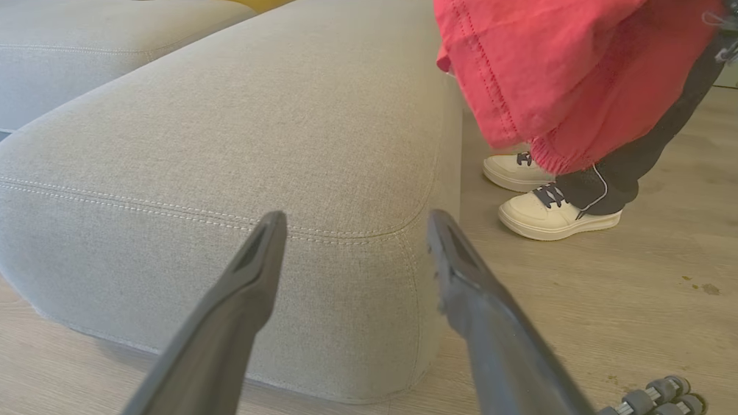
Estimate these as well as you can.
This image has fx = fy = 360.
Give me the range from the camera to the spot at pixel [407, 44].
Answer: 639 millimetres
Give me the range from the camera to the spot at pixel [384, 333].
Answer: 341 millimetres
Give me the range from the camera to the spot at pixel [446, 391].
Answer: 546 millimetres
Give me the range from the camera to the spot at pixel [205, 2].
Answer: 966 millimetres
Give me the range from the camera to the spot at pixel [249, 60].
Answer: 533 millimetres
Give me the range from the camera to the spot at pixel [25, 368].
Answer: 553 millimetres
